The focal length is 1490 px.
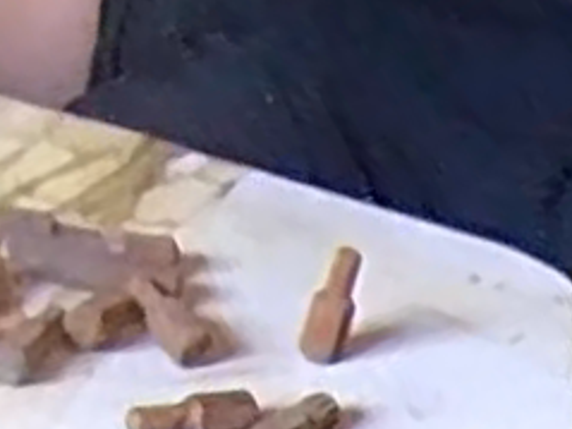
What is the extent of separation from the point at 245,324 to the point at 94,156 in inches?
4.00

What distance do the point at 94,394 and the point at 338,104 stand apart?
0.37 m

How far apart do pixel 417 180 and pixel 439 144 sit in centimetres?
1.9

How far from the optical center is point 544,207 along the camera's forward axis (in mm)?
693

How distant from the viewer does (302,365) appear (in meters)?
0.38

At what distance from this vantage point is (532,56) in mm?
688

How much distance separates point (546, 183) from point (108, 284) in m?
0.35

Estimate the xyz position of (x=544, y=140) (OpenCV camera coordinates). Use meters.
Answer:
(0.118, -0.034, 0.691)

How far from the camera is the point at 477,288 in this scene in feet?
1.47

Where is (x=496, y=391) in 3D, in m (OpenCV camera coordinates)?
(0.055, 0.046, 0.392)

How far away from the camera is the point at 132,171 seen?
46.1 cm

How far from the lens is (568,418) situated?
0.39 m

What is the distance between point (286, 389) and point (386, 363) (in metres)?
0.03

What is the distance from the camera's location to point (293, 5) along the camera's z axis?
2.341ft

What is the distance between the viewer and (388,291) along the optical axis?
431 mm

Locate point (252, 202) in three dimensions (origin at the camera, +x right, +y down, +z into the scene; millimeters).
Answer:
(-10, -4, 464)

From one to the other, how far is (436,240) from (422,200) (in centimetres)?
22.4

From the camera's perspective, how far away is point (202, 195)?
1.506ft
